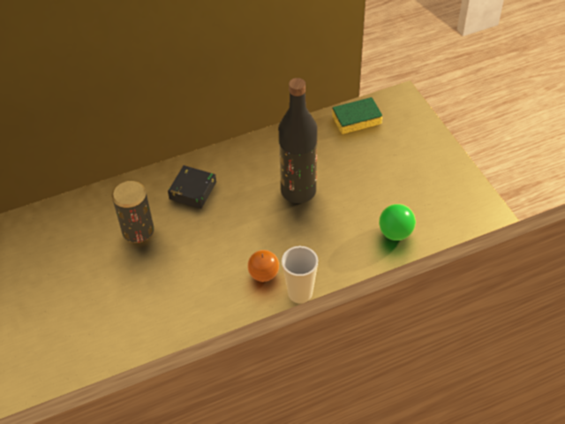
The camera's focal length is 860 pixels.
Give me the range from the camera to the can located at <133, 211>. In metres, please. Round it.
1.7 metres.

Estimate how far from the lens the bottle located at <297, 147> is. In metres, please. Round it.
1.7 metres.

Relative to the camera, is point <339, 122> nearer than point <292, 130>?
No.

Give me the depth of the box located at <192, 186>. In metres, please. Round it.
1.8 metres.

How far off is point <126, 200> from whoever took this picture? In metres, please. Round it.
1.6 metres.

quick q: point <197, 220> farther from cam than point <108, 170>?
No.

